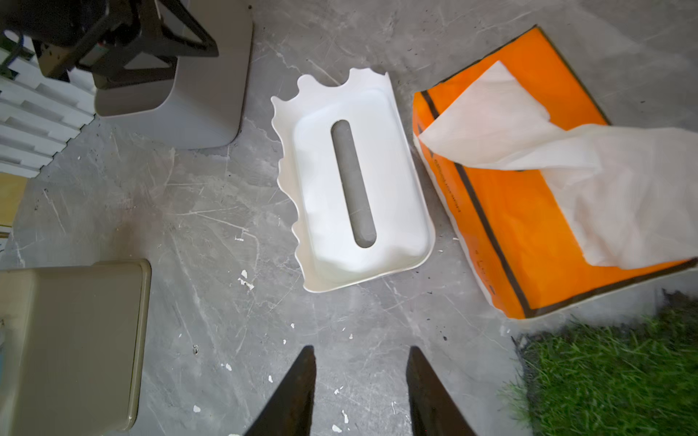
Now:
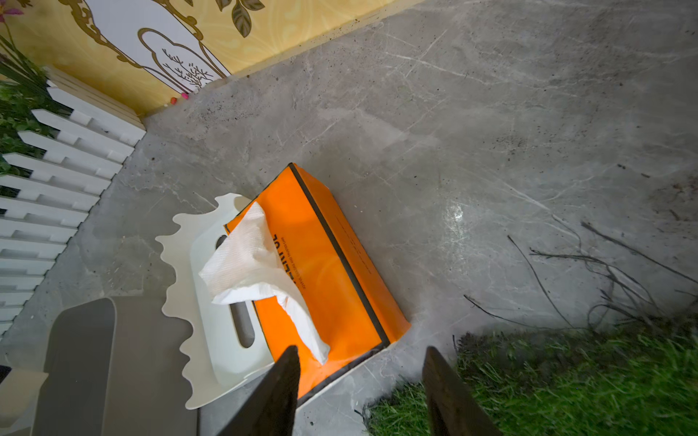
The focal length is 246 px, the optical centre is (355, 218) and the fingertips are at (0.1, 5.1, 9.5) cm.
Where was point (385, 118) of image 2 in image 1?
[611, 20]
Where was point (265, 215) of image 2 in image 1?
[515, 79]
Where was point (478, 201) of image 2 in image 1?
out of view
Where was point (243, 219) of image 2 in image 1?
[479, 80]
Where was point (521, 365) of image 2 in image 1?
out of view
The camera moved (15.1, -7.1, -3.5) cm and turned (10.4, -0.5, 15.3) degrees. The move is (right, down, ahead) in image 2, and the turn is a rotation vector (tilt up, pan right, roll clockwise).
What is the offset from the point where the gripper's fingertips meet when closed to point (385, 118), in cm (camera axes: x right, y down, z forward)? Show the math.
Match in image 1: (611, 20)
Lens distortion: small
With the camera's turn undone = (611, 20) rotated by (-10.4, 0.5, -15.3) degrees = (533, 33)
Shift in x = 533 - 385 = 148 px
Pixels from centre = 533 - 355 = 178 px
Depth = (focal length · move right - pixels from centre · move ahead) / shift = (246 · 15.1 - 178 · (-3.5)) / 148 = (3714.6 - (-623)) / 148 = 4337.6 / 148 = 29.3 cm
Right of the camera ≈ 3.5 cm
Down from the camera ≈ -11.1 cm
From the fingertips = (right, down, depth) - fingertips = (3.5, -11.1, 29.3) - (0.1, 5.1, 9.5) = (3.4, -16.2, 19.8) cm
Would closing now pinch that exact spot? no
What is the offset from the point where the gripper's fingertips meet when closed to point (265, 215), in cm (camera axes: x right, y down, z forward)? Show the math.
Match in image 1: (515, 79)
Lens distortion: small
With the camera's turn undone = (515, 79) rotated by (-10.4, 0.5, -15.3) degrees = (470, 99)
Shift in x = 470 - 265 = 205 px
Pixels from centre = 470 - 355 = 115 px
Depth = (focal length · move right - pixels from centre · move ahead) / shift = (246 · 15.1 - 115 · (-3.5)) / 205 = (3714.6 - (-402.5)) / 205 = 4117.1 / 205 = 20.1 cm
Right of the camera = (x - centre x) · depth / focal length = (265 - 355) · 20.1 / 246 = -7.4 cm
Down from the camera = (y - centre y) · depth / focal length = (215 - 218) · 20.1 / 246 = -0.2 cm
From the fingertips = (right, down, depth) - fingertips = (-7.4, -0.2, 20.1) - (0.1, 5.1, 9.5) = (-7.5, -5.3, 10.6) cm
Would closing now pinch that exact spot? no
